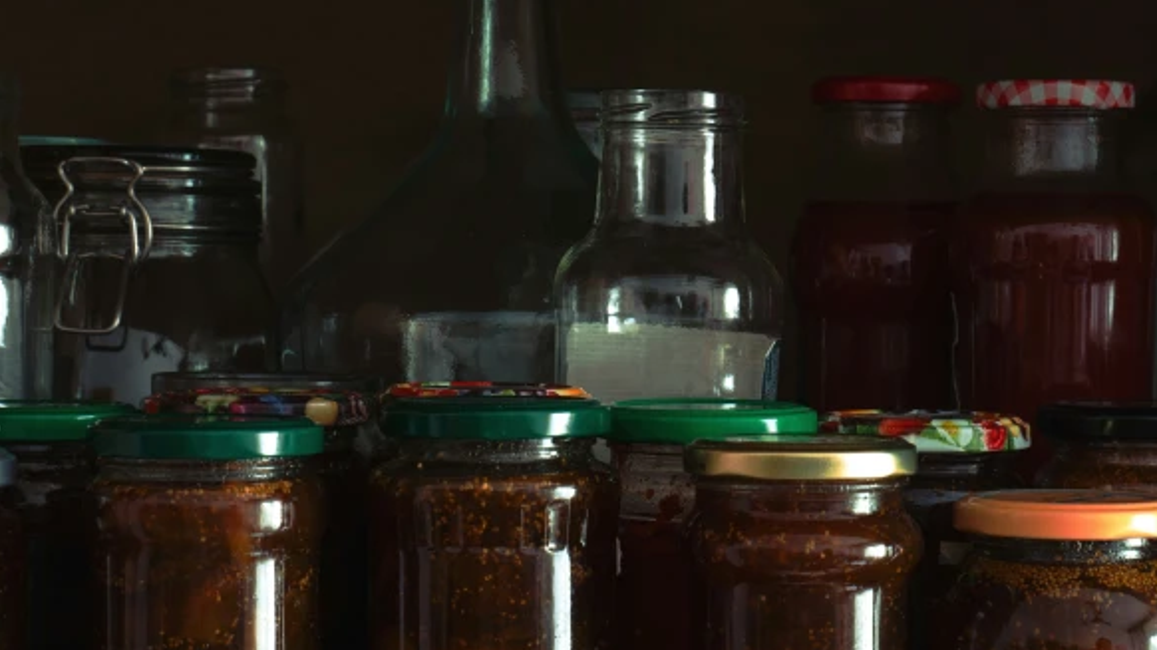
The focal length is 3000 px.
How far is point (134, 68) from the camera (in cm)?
129.2
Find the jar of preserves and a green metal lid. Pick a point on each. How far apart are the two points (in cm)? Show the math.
Jar of preserves: pixel (494, 619), depth ≈ 92.9 cm
Green metal lid: pixel (207, 438), depth ≈ 91.1 cm
Gap in the image plane ≈ 10.3 cm
Depth gap = 92.9 − 91.1 = 1.8 cm
Straight-line distance = √(gap in the image plane² + depth gap²) = √(10.3² + 1.8²) = 10.5 cm
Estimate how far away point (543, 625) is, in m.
0.934
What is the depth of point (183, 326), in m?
1.155
